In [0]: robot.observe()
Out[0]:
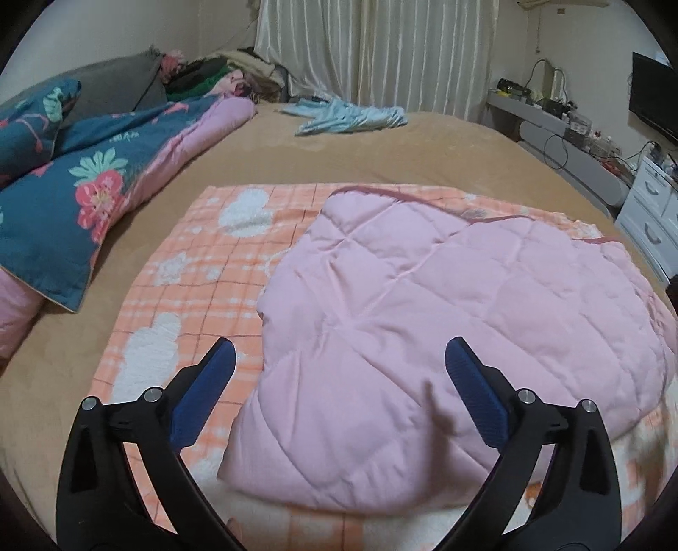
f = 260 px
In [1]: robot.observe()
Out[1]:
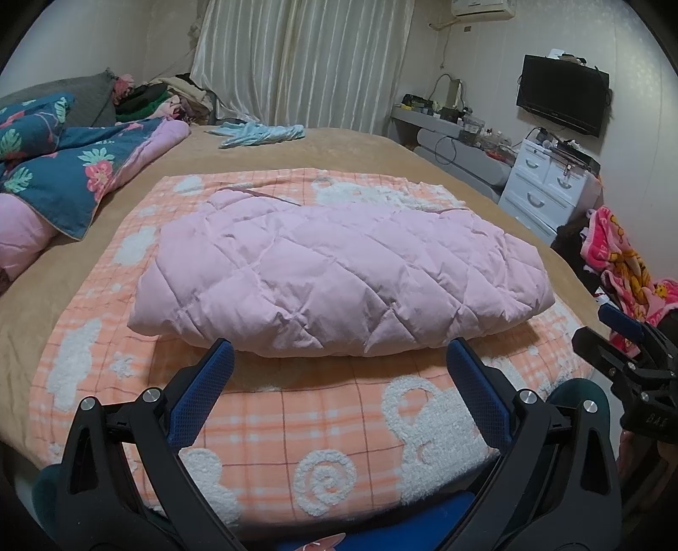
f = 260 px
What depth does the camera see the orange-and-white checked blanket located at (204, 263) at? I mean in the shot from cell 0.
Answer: Approximately 32.7 centimetres.
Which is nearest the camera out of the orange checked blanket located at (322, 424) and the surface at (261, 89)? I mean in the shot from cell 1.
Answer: The orange checked blanket located at (322, 424).
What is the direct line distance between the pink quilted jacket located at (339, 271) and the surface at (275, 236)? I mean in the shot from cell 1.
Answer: Approximately 9.7 centimetres.
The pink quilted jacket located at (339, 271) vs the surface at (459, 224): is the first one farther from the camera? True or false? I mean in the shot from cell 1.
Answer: False.
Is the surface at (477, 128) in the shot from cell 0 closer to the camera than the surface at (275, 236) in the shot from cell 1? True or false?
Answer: False.
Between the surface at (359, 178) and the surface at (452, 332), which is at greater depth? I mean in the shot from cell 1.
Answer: The surface at (359, 178).
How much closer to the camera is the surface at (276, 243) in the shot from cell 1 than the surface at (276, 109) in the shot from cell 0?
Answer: 85.0 centimetres.
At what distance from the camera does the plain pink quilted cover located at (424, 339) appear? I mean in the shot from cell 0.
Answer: Approximately 14.6 centimetres.
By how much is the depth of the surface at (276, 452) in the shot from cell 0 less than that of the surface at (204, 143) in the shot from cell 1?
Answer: 97.0 centimetres.
